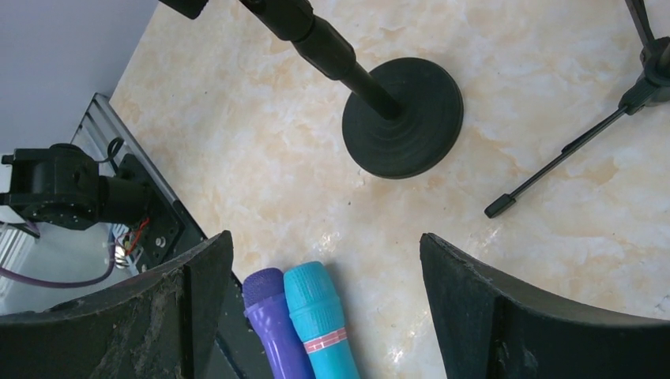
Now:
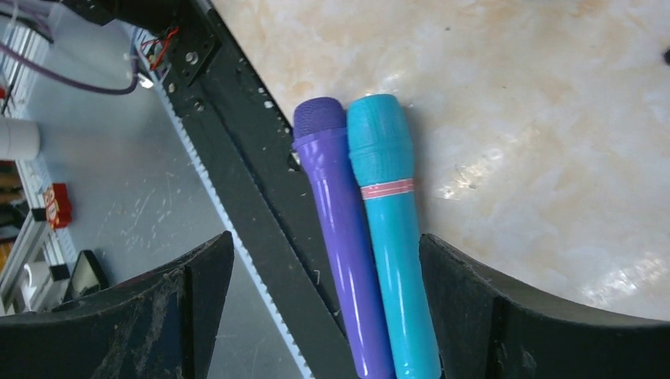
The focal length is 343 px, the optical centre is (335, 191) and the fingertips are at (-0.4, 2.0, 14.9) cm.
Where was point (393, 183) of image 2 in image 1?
[328, 335]
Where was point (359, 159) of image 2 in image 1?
[298, 318]
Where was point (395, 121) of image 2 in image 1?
[320, 284]
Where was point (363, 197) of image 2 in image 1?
[306, 352]
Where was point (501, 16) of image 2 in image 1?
[382, 192]
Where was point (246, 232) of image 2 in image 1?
out of view
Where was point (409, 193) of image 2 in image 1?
[343, 341]
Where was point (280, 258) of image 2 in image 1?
out of view
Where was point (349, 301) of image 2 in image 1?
out of view
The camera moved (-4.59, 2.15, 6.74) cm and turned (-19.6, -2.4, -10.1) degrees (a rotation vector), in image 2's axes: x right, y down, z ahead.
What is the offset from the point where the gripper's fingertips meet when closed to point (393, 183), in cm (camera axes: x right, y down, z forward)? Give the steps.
Match in image 1: (328, 335)
Lens distortion: small
Without the rotation = (328, 335) rotated by (19.6, 2.4, 10.1) degrees = (329, 209)
Parallax in x = 329 − 393 = -64 px
Pixels from centre = 329 − 335 = -6 px
Depth = (focal length × move right − pixels from centre × move ahead) ÷ parallax = (343 × (-4.59) − (-6) × 6.74) ÷ (-64) = (-1574.37 − (-40.44)) ÷ (-64) = -1533.93 ÷ (-64) = 24.0 cm
Right of the camera = (x − centre x) × depth ÷ focal length = (393 − 335) × 24.0 ÷ 343 = 4.1 cm
Down from the camera = (y − centre y) × depth ÷ focal length = (183 − 191) × 24.0 ÷ 343 = -0.6 cm
From the fingertips = (right, down, depth) − fingertips = (4.1, -0.6, 24.0) − (-0.4, 2.0, 14.9) = (4.5, -2.6, 9.1) cm
Between the fingers? no
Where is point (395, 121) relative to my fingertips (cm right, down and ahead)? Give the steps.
Match in image 1: (320, 284)
Lens distortion: small
Without the rotation = (320, 284) rotated by (19.6, 2.4, 10.1) degrees = (329, 162)
Parallax in x = 329 − 395 = -66 px
Pixels from centre = 329 − 335 = -6 px
Depth = (focal length × move right − pixels from centre × move ahead) ÷ parallax = (343 × (-4.59) − (-6) × 6.74) ÷ (-66) = (-1574.37 − (-40.44)) ÷ (-66) = -1533.93 ÷ (-66) = 23.2 cm
Right of the camera = (x − centre x) × depth ÷ focal length = (395 − 335) × 23.2 ÷ 343 = 4.1 cm
Down from the camera = (y − centre y) × depth ÷ focal length = (121 − 191) × 23.2 ÷ 343 = -4.7 cm
From the fingertips = (right, down, depth) − fingertips = (4.1, -4.7, 23.2) − (-0.4, 2.0, 14.9) = (4.5, -6.7, 8.3) cm
Between the fingers? no
